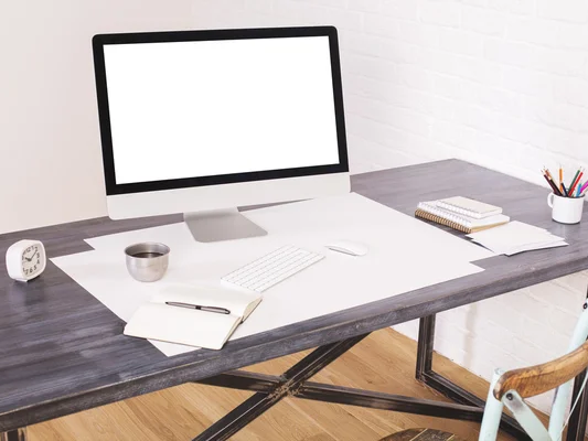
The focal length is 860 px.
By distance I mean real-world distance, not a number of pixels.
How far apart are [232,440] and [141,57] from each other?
113 cm

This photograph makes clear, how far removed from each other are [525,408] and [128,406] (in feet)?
5.25

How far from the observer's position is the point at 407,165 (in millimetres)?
2697

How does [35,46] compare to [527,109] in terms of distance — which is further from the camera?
[35,46]

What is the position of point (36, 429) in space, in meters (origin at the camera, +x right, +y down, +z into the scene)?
(-0.74, 0.60, 2.46)

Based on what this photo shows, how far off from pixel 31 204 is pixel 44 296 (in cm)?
202

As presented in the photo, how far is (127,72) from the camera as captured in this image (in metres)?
1.88

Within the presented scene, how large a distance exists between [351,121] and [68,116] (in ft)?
4.12

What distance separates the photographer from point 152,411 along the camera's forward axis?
2548 millimetres

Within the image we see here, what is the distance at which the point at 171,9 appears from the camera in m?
3.72

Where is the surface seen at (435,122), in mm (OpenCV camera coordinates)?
(447, -309, 2724)

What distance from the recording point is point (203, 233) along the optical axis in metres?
2.01

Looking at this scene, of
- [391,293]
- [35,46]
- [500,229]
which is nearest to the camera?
[391,293]

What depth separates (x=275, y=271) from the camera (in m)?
1.80

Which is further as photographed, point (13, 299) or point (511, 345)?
point (511, 345)

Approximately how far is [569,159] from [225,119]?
0.97m

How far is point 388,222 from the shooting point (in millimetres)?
2121

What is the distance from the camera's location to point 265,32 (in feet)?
6.56

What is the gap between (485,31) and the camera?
8.11 feet

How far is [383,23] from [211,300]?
1524mm

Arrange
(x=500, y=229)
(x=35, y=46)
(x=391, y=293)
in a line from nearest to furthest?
(x=391, y=293) → (x=500, y=229) → (x=35, y=46)

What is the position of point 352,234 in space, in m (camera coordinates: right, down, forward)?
(0.14, 0.03, 2.04)

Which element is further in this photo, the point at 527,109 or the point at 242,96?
the point at 527,109
